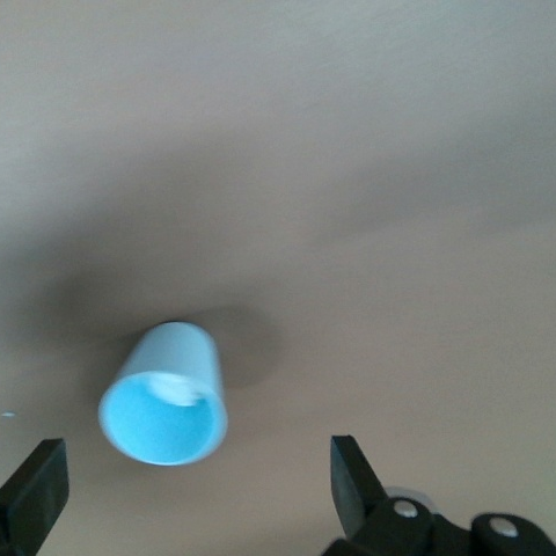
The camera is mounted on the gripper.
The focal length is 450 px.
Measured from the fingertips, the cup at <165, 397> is 157 millimeters away.
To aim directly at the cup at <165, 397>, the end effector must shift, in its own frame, down.
